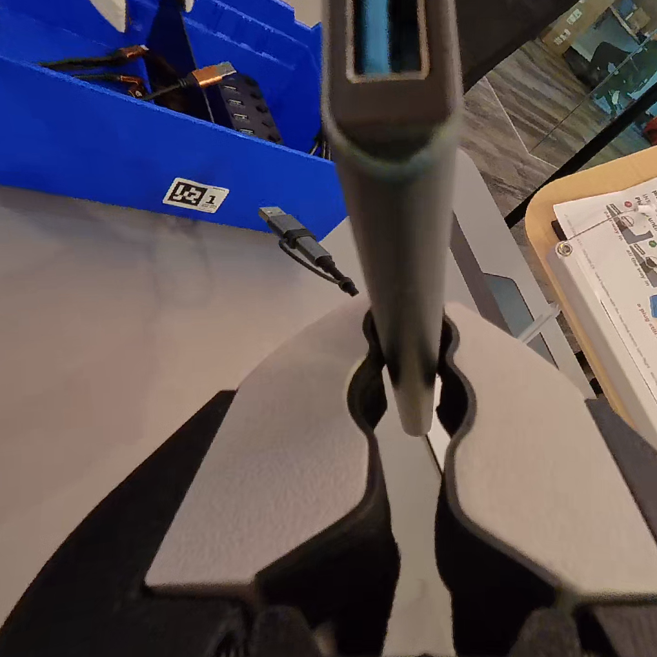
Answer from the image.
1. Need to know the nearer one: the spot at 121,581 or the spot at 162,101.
spot at 121,581
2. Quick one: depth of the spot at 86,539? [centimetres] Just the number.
7.3
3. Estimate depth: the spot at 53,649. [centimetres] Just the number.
6.1
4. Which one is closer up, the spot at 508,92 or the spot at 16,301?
spot at 16,301
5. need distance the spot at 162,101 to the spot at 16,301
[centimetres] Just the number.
21.2
